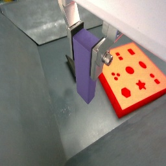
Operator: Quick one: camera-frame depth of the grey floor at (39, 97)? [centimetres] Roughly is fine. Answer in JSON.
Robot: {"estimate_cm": 37}
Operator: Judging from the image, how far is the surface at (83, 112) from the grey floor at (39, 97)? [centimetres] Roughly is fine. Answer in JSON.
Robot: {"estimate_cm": 17}
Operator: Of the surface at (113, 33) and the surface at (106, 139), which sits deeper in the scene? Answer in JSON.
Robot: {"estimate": "surface at (106, 139)"}
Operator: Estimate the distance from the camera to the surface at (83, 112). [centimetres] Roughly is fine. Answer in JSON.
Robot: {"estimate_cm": 39}
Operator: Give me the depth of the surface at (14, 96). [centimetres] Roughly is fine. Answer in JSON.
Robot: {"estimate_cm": 30}
